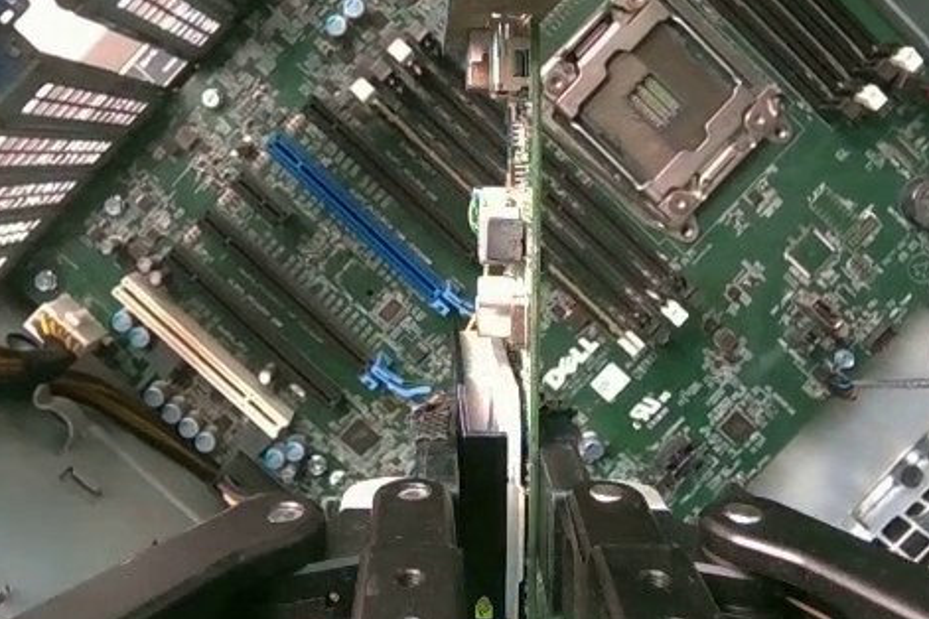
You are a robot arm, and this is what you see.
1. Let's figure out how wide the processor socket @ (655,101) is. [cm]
8.3 cm
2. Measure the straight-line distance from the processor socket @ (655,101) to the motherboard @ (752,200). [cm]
5.8 cm
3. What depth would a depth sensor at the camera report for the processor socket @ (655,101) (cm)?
31.1 cm
